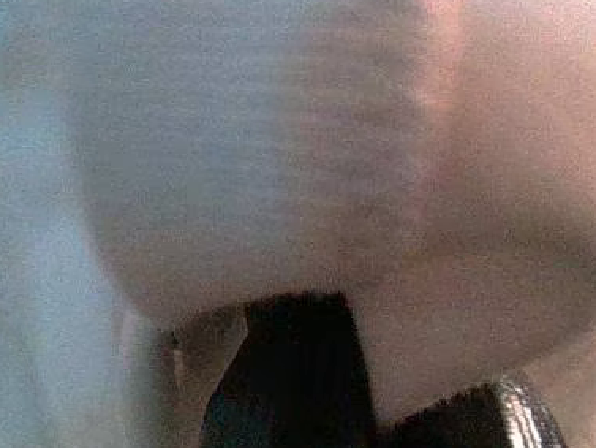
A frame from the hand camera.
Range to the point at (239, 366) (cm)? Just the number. 6.0
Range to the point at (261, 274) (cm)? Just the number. 6.1
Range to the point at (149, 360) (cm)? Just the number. 8.6
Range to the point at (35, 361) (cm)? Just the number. 9.3
